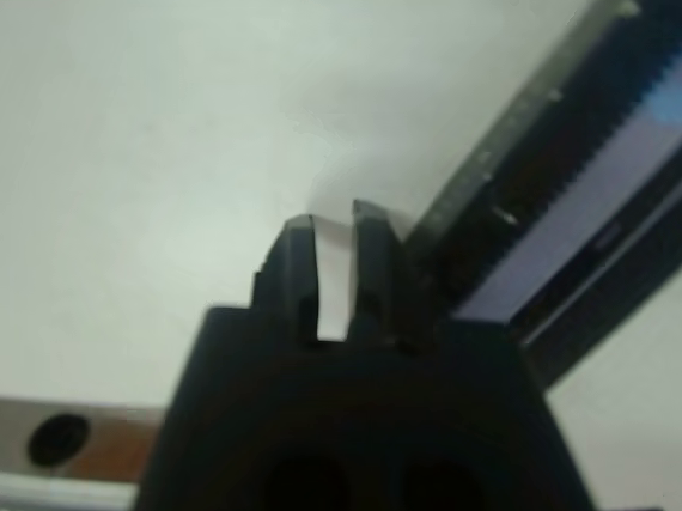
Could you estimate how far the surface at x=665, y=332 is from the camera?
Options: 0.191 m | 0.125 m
0.125 m

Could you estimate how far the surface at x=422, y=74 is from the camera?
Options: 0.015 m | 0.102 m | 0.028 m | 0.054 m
0.102 m

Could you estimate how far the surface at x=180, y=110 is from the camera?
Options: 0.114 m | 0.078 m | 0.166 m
0.114 m

